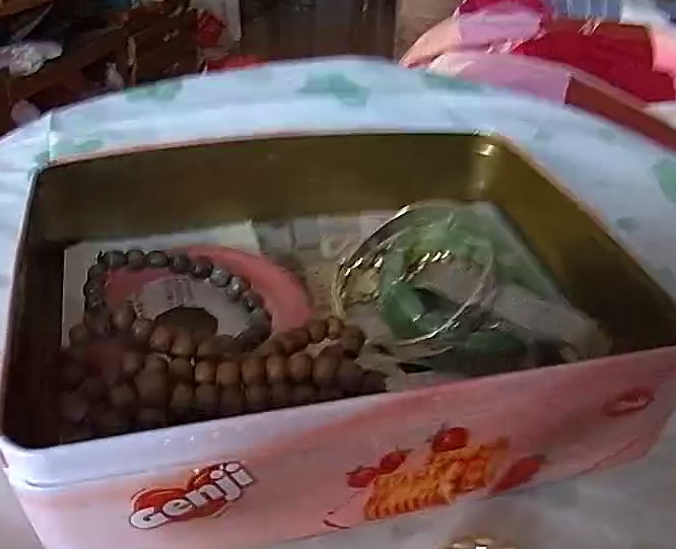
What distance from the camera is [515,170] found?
0.27 m

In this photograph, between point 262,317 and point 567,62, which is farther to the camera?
point 567,62

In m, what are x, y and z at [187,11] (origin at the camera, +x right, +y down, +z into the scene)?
(-0.454, -0.906, 1.939)

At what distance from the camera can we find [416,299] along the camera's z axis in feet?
0.67

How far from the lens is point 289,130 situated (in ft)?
1.15

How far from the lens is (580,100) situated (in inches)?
23.37

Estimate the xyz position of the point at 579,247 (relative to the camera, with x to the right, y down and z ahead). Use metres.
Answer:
(0.093, -0.014, 0.229)

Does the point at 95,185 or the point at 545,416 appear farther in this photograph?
the point at 95,185

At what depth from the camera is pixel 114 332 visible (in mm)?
171

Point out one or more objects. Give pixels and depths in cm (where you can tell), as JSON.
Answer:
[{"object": "cluttered wooden cabinet", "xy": [2, 50], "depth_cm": 122.2}, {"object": "pink bangle", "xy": [271, 278]}, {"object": "pink tin box", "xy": [408, 471], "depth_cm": 14.6}]

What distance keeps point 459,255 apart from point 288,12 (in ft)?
12.40

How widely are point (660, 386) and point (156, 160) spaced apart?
19.4 cm

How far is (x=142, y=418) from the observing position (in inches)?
5.73

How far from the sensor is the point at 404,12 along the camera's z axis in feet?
9.84

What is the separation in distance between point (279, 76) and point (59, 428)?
332 mm

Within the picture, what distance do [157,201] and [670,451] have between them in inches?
8.48

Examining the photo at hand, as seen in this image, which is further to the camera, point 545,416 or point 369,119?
point 369,119

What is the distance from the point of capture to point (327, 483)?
0.14 metres
